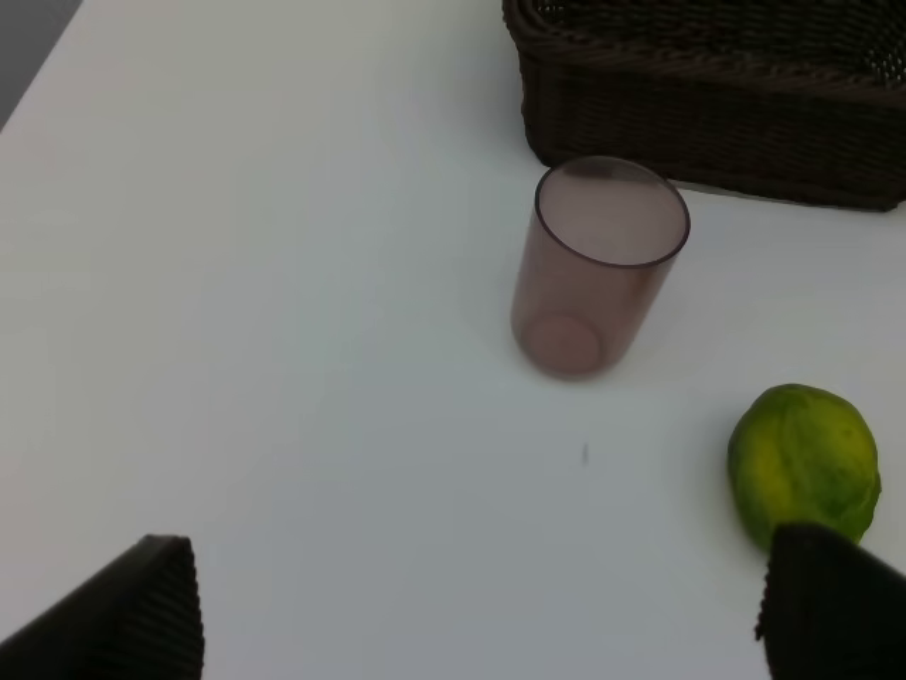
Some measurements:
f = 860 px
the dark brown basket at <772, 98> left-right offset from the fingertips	Right 16.3 centimeters.
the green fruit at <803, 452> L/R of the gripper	Right.
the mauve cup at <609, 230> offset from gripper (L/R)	Right 6.8 centimeters.
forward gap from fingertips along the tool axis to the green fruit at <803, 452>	21.3 centimeters.
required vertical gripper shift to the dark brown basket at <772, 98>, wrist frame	Up 1.7 centimeters.
